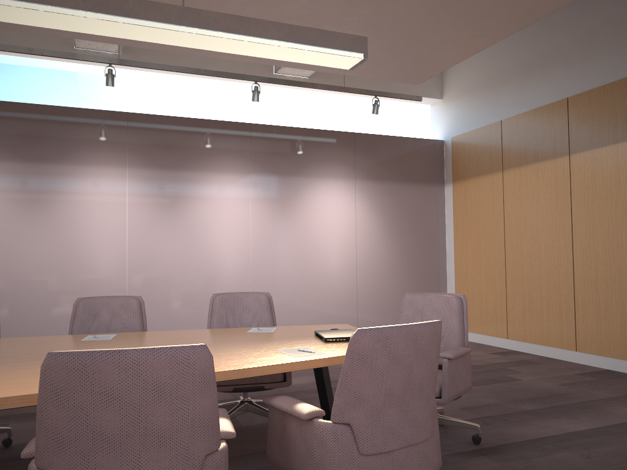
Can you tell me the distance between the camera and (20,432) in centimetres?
385

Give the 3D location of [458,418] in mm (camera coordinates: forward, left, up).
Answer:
(4073, -1086, -1376)

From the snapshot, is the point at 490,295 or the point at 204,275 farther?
the point at 490,295

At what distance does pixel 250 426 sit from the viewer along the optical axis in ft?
12.9

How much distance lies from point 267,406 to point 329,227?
12.8ft

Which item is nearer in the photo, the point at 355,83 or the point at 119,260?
the point at 119,260

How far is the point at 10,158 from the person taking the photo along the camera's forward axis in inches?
241

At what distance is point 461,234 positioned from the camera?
8.02m

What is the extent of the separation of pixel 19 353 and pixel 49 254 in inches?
152

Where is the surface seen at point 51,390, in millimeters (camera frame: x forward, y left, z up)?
(1546, 747, -442)

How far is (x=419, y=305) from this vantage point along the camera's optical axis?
3.88 m

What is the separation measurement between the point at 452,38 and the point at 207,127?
3485 millimetres

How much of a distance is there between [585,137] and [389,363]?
5115mm

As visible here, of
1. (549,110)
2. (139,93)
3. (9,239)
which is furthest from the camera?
(139,93)

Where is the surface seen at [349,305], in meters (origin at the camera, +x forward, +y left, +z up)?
(7.69, -0.52, -1.00)

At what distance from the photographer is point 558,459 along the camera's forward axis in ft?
10.6

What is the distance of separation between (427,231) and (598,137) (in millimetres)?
2909

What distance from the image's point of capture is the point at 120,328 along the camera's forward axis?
3.90 meters

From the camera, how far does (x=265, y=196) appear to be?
287 inches

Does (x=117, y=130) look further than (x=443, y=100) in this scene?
No

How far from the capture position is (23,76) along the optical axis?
6521 millimetres

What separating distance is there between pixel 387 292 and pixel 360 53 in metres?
5.13

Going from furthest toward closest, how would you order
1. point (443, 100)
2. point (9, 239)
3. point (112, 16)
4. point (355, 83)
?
point (443, 100) > point (355, 83) > point (9, 239) > point (112, 16)
